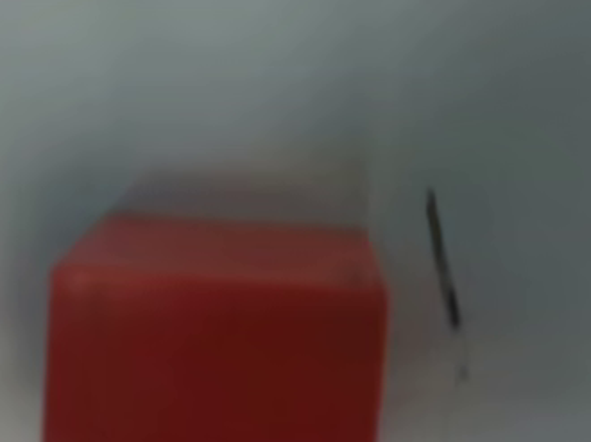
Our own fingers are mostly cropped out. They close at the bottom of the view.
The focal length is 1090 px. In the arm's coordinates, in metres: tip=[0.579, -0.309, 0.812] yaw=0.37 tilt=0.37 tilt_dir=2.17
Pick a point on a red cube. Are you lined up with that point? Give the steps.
Red cube: at (212, 394)
Going straight down, the gripper lands at: (278, 413)
Gap right in the picture ~ -0.008 m
Gap up in the picture ~ 0.002 m
Picture right, in the arm's axes = (cos(yaw), sin(yaw)) = (cos(0.37), sin(0.37)) = (0.932, 0.362)
Picture up, in the arm's axes = (-sin(yaw), cos(yaw)) = (-0.362, 0.932)
Move = gap right * picture right + gap up * picture up = -0.008 * (0.932, 0.362) + 0.002 * (-0.362, 0.932) = (-0.008, -0.001) m
New position = tip + move = (0.579, -0.309) + (-0.008, -0.001) = (0.571, -0.310) m
Length of the move = sqrt((-0.008)**2 + (-0.001)**2) = 0.008 m
Lined up (within 0.02 m)? 0.008 < 0.02, so yes
